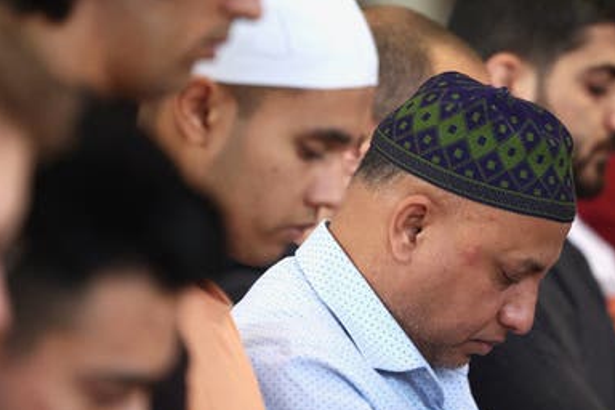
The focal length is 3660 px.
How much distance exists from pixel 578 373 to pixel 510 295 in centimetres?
85

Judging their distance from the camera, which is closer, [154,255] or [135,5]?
[154,255]

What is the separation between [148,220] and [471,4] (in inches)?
153

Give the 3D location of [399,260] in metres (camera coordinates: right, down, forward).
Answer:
(0.12, 0.07, 4.92)

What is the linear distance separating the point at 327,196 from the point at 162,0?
142cm

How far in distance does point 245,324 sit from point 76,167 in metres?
1.84

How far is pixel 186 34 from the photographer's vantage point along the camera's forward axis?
4.45 meters

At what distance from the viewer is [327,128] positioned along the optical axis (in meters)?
5.80

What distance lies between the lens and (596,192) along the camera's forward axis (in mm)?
6685

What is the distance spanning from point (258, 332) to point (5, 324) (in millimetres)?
1783

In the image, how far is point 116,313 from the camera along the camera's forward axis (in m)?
3.15

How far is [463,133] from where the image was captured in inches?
193

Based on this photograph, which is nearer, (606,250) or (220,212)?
(220,212)

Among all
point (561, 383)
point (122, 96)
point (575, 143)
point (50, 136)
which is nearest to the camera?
point (50, 136)

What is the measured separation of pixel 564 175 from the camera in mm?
4992

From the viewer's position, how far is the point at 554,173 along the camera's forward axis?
4945 mm

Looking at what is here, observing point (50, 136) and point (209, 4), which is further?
point (209, 4)

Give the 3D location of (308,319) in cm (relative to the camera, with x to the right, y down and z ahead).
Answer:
(0, 15, 485)

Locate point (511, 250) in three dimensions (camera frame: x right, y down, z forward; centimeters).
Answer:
(27, 6, 489)

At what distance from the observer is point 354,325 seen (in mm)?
4856

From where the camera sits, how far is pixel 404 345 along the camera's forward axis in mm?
4848

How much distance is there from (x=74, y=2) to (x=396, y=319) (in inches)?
33.3

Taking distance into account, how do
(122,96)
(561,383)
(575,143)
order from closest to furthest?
(122,96) < (561,383) < (575,143)
